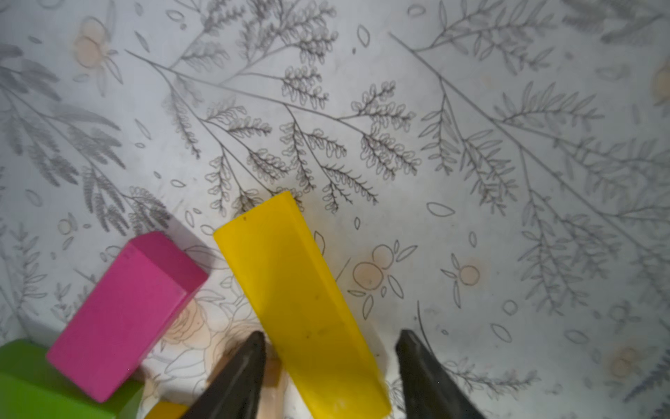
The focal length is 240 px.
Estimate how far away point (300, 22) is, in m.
0.088
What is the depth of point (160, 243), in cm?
9.5
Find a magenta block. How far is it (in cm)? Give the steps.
Location: (152, 280)
Opposite edges: (93, 289), (157, 339)
Apparent size = sqrt((157 - 93)^2 + (339 - 289)^2) = 81 px
True size: about 3.0 cm
Distance = focal length * true size / apparent size = 240 * 3.0 / 81 = 8.9 cm
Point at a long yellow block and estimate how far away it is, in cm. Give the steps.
Location: (266, 243)
Opposite edges: (270, 339), (343, 298)
Apparent size = sqrt((343 - 270)^2 + (339 - 298)^2) = 84 px
True size: about 3.1 cm
Distance = focal length * true size / apparent size = 240 * 3.1 / 84 = 8.9 cm
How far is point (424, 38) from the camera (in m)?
0.087
